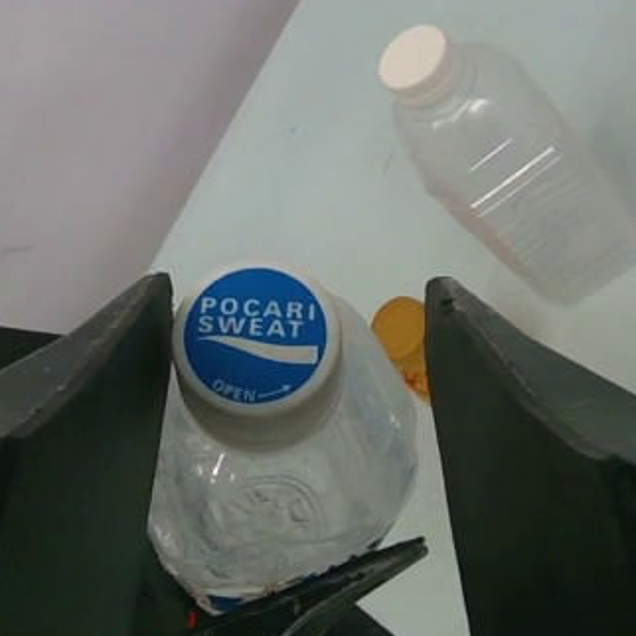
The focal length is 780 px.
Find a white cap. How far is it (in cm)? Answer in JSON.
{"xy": [419, 68], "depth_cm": 37.6}
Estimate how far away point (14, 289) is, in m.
0.80
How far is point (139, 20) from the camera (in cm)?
82.6
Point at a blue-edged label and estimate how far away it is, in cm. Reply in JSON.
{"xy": [257, 330], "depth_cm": 14.2}
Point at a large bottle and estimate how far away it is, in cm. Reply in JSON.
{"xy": [287, 457], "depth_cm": 15.8}
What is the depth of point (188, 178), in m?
0.91
